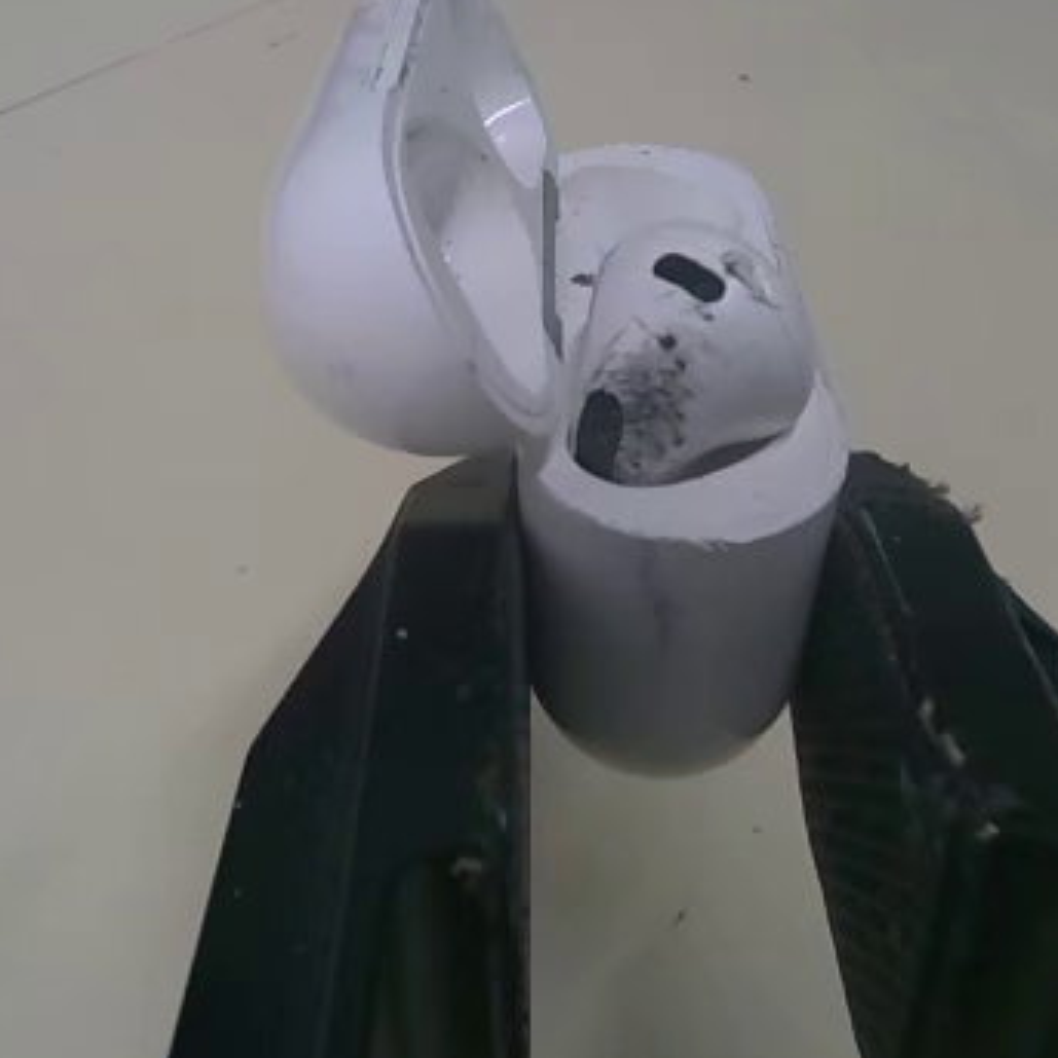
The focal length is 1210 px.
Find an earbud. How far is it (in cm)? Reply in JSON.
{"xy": [695, 356], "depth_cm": 7.1}
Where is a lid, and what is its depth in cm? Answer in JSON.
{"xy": [470, 205], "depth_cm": 8.0}
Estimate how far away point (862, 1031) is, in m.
0.073
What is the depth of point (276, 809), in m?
0.063
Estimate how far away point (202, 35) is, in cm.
31.9
